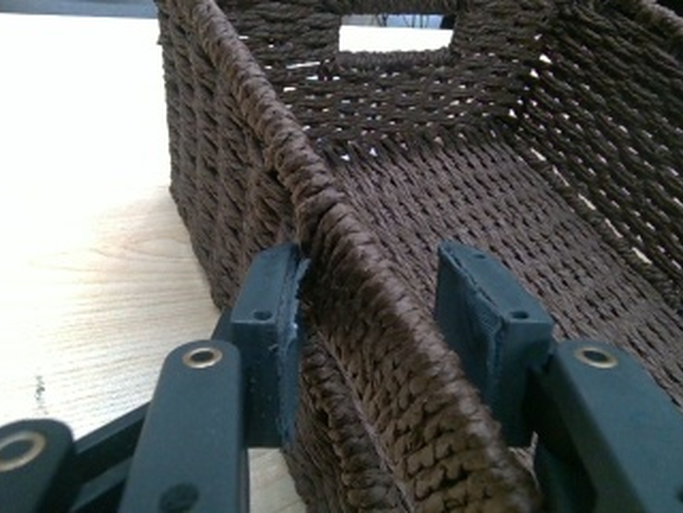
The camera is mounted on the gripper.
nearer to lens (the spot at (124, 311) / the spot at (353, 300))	the spot at (353, 300)
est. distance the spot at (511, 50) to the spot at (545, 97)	4 centimetres
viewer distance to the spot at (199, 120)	17 centimetres
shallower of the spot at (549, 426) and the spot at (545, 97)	the spot at (549, 426)
